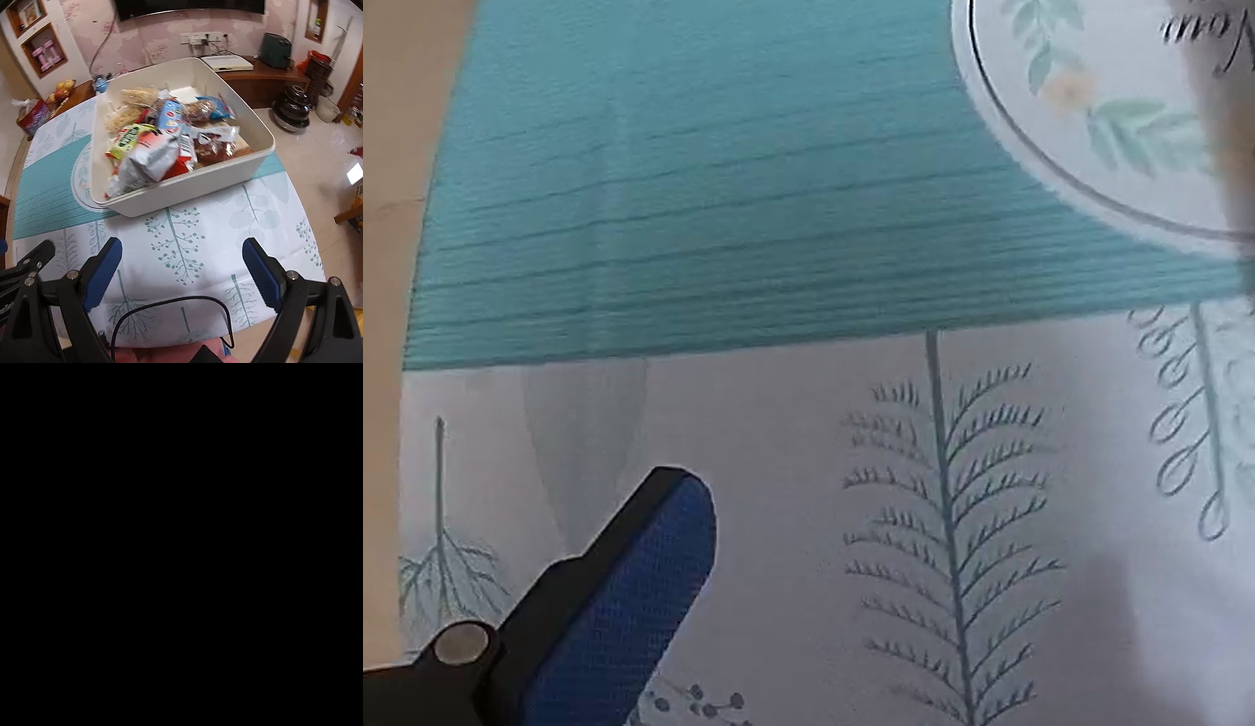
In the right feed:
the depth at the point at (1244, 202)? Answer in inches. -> 8.5 inches
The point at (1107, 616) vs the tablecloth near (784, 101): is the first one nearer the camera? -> yes
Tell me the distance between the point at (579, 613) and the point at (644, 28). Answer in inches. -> 11.5 inches
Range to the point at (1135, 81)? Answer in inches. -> 9.3 inches
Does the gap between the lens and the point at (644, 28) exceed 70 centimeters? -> no
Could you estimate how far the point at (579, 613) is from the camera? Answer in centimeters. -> 8.7 centimeters
